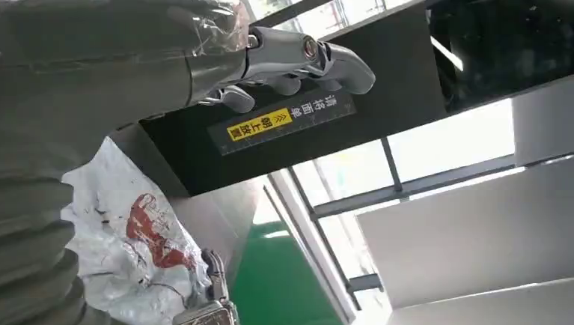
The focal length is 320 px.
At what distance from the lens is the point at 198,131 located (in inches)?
17.89

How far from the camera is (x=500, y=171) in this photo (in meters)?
2.399

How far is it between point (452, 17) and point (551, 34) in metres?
0.107

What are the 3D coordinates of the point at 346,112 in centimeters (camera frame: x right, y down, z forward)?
(7.6, -6.4, 41.2)

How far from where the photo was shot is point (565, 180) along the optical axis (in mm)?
2283

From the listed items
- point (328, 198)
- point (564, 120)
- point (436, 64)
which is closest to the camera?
point (436, 64)

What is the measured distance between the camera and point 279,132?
0.438m

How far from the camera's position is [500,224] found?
2.524m

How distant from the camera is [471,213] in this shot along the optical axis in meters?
2.528

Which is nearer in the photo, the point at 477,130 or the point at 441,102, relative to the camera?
the point at 441,102

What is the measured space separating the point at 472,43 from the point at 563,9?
0.088 meters

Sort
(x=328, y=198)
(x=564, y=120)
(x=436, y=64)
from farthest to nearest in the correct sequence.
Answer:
(x=328, y=198), (x=564, y=120), (x=436, y=64)

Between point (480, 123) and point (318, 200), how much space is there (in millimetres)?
1521

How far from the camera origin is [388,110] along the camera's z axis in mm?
404

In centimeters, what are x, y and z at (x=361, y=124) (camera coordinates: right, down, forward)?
(9.7, -4.9, 41.9)

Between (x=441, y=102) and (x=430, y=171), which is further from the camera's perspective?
(x=430, y=171)

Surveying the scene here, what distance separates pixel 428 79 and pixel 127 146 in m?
0.393

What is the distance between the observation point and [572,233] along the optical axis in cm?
245.6

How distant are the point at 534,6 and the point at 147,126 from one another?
494 millimetres

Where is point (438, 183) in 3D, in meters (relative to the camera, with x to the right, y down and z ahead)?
(1.229, 0.174, 2.558)

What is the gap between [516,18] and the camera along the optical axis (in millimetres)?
338

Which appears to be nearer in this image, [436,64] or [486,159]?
[436,64]

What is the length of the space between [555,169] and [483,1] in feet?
8.542
